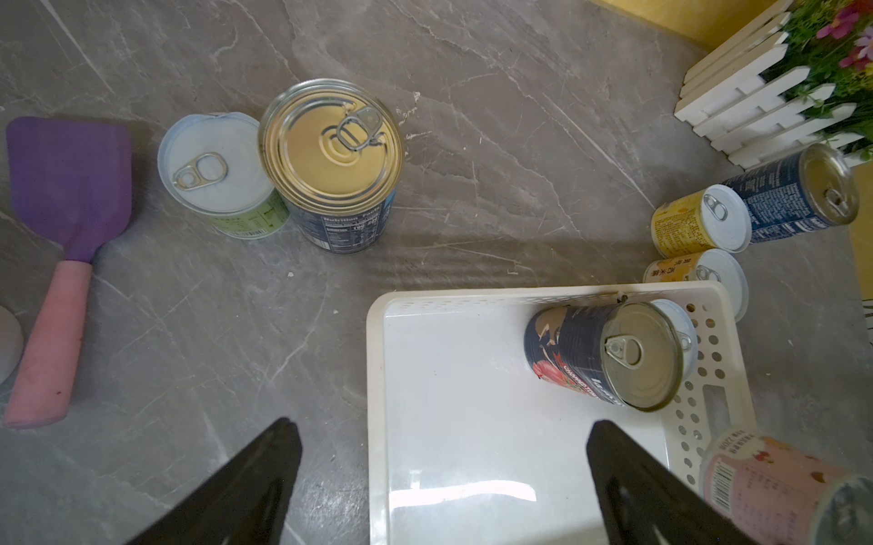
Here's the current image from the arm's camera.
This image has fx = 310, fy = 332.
How much reach is still needed along the approach axis to get level with the green short can at <213, 174>?
1. 8.7 centimeters
2. 15.6 centimeters
2. 15.6 centimeters
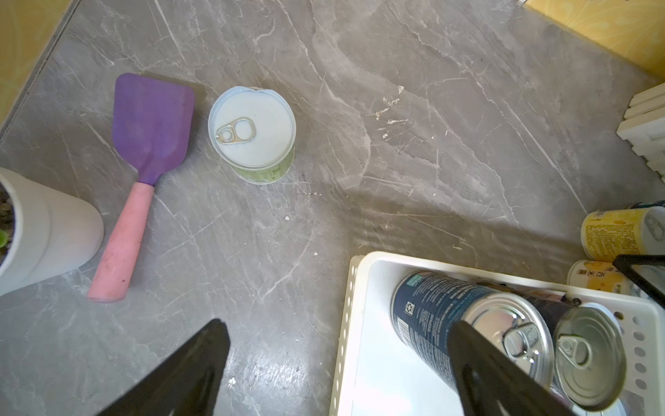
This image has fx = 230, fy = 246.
How much reach is still needed along the approach axis to get level with the green-labelled can at <252, 132>?
1. 21.4 centimeters
2. 15.2 centimeters
3. 30.0 centimeters
2. 15.2 centimeters
